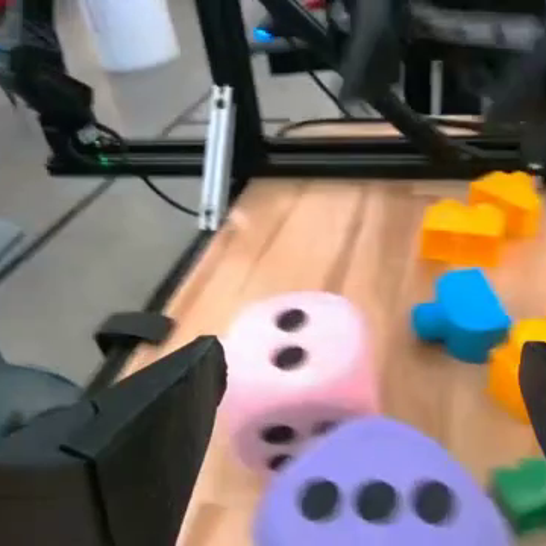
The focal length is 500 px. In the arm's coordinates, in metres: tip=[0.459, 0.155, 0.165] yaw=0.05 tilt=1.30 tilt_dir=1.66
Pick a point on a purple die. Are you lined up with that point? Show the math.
Purple die: at (375, 490)
Going straight down, the gripper lands: below the picture
Error right in the picture ≈ -0.004 m
Error up in the picture ≈ 0.026 m
Picture right, in the arm's axes = (cos(yaw), sin(yaw)) = (cos(0.05), sin(0.05)) = (0.999, 0.050)
Picture up, in the arm's axes = (-sin(yaw), cos(yaw)) = (-0.050, 0.999)
Move = error right * picture right + error up * picture up = -0.004 * (0.999, 0.050) + 0.026 * (-0.050, 0.999) = (-0.005, 0.026) m
Goal = tip + move = (0.459, 0.155) + (-0.005, 0.026) = (0.454, 0.181) m
Distance to move = sqrt((-0.005)^2 + 0.026^2) = 0.026 m
Lined up (within 0.02 m)? 0.026 >= 0.02, so no
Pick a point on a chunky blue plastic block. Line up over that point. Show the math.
Chunky blue plastic block: at (463, 320)
Going straight down, the gripper lands: below the picture
Error right in the picture ≈ 0.060 m
Error up in the picture ≈ 0.165 m
Picture right, in the arm's axes = (cos(yaw), sin(yaw)) = (cos(0.05), sin(0.05)) = (0.999, 0.050)
Picture up, in the arm's axes = (-sin(yaw), cos(yaw)) = (-0.050, 0.999)
Move = error right * picture right + error up * picture up = 0.060 * (0.999, 0.050) + 0.165 * (-0.050, 0.999) = (0.052, 0.168) m
Goal = tip + move = (0.459, 0.155) + (0.052, 0.168) = (0.511, 0.323) m
Distance to move = sqrt(0.052^2 + 0.168^2) = 0.176 m
Already lined up (within 0.02 m)? 0.176 >= 0.02, so no
